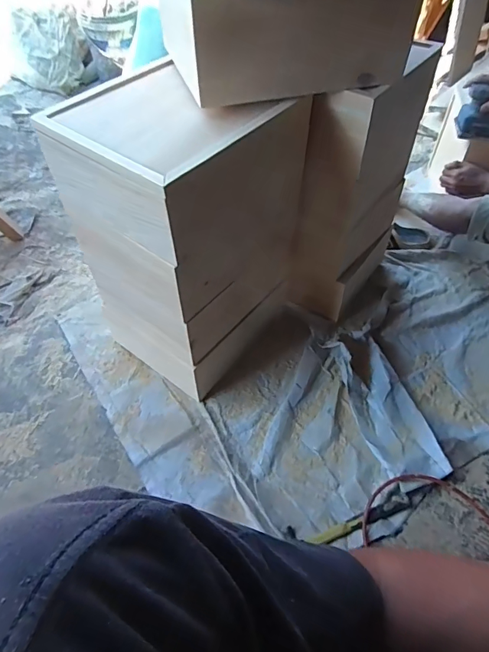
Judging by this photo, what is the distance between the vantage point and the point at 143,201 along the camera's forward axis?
597 mm

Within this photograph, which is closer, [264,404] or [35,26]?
[264,404]

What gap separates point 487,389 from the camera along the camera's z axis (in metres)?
1.015

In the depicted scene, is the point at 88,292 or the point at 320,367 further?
the point at 88,292

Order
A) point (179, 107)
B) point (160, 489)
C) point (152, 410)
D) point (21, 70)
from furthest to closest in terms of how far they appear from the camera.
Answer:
point (21, 70) → point (152, 410) → point (160, 489) → point (179, 107)

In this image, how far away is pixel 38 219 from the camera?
1.552m

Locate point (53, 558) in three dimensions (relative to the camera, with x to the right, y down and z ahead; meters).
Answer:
(-0.066, 0.081, 0.147)

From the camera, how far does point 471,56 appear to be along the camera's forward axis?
172.1cm

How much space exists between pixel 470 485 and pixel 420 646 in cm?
69.0

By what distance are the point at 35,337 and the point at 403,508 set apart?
973 mm

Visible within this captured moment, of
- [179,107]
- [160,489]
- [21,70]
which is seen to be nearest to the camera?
[179,107]

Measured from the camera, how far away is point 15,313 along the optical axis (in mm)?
1252

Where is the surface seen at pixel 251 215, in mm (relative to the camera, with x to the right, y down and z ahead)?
(12, -199, 763)

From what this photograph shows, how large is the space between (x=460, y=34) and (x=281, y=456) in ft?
5.979

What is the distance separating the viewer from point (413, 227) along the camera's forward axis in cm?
134.3

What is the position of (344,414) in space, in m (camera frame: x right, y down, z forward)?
(0.230, 0.204, 0.968)

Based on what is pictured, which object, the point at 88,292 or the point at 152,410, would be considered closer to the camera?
the point at 152,410

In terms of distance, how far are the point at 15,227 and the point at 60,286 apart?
395mm

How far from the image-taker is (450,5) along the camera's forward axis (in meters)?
1.873

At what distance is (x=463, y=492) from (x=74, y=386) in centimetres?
89.5

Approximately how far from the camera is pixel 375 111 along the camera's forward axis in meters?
0.704

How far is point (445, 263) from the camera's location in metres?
1.285

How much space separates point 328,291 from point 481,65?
4.584 ft
